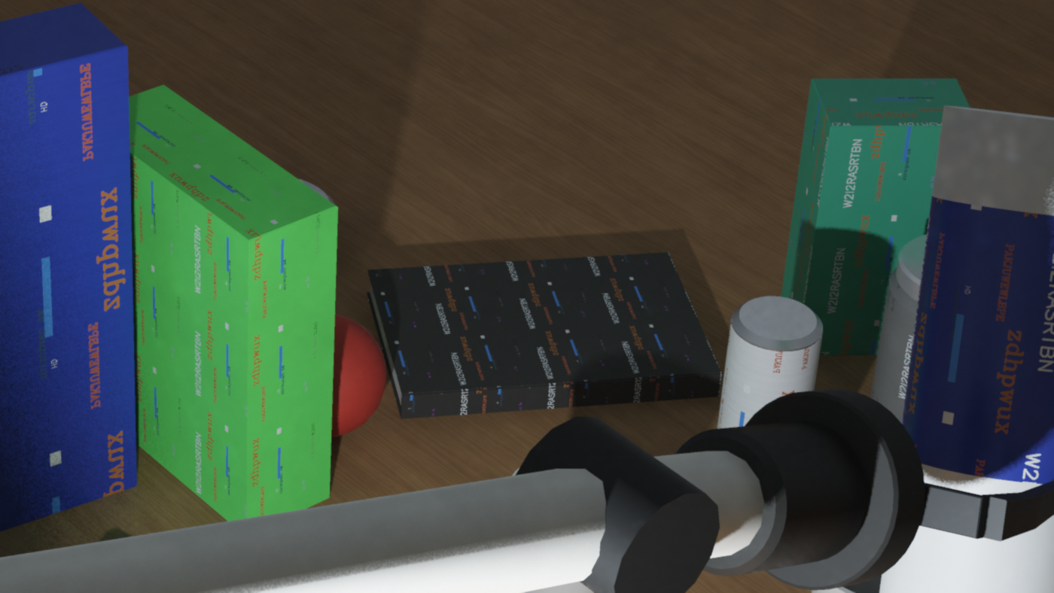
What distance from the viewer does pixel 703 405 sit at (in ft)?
5.67

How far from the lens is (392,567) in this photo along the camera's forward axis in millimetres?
882

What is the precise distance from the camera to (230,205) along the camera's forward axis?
59.21 inches

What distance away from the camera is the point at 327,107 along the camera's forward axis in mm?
2007

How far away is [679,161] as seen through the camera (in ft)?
6.48

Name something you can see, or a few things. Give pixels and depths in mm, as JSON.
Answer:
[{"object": "book", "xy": [540, 335], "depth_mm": 1747}]

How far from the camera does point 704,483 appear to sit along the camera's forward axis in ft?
3.25

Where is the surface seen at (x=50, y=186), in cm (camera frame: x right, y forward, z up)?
(-25.7, 147.4, 5.9)

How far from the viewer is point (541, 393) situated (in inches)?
67.15

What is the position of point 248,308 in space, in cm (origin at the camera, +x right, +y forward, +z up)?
(-15.3, 150.0, -0.7)

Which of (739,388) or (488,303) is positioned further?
(488,303)

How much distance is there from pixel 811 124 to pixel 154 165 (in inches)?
17.24

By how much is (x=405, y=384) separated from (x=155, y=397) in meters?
0.16

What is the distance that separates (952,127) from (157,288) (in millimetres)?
557

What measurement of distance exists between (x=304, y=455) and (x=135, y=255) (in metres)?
0.15

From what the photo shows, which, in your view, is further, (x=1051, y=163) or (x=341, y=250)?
(x=341, y=250)

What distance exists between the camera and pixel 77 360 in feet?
5.07

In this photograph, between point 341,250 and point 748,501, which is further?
point 341,250
